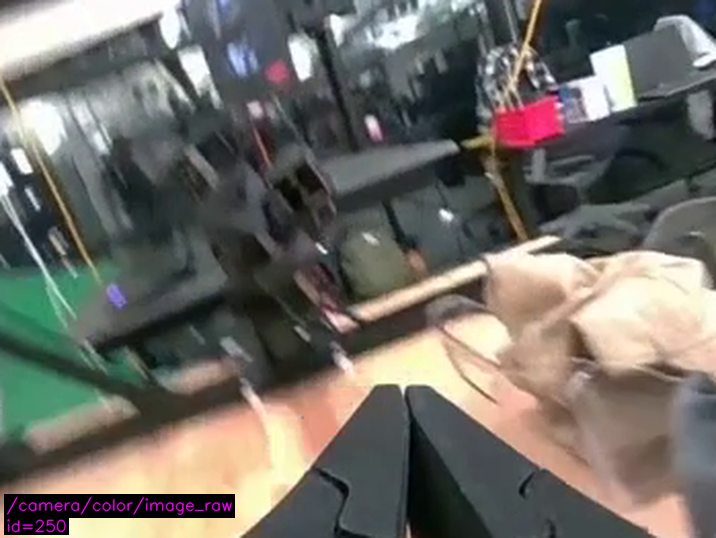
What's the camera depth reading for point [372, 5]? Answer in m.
3.80
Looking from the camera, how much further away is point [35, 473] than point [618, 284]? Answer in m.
0.34
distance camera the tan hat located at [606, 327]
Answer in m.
0.35
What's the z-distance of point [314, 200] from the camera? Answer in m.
0.62
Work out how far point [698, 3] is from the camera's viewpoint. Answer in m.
3.96
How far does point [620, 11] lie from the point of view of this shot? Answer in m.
3.91
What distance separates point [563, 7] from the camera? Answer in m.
3.86
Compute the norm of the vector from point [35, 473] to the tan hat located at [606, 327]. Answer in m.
0.65
